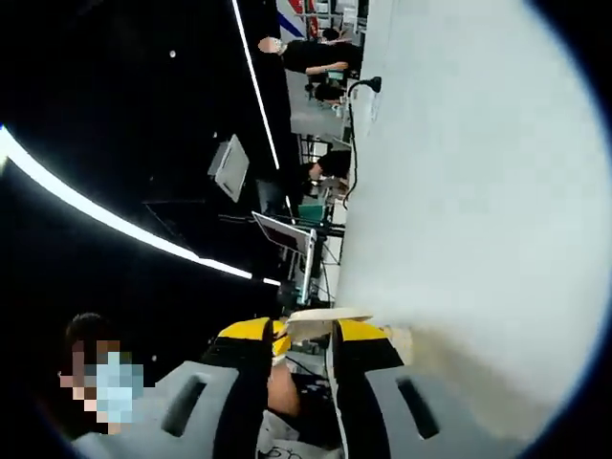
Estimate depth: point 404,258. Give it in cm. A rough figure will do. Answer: 16 cm
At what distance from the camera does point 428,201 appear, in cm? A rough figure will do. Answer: 13 cm
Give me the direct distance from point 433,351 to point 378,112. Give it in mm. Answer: 404 mm
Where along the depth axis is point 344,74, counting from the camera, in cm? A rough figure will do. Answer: 287 cm
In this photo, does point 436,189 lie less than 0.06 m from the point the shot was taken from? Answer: nope
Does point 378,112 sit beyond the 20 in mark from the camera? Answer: nope
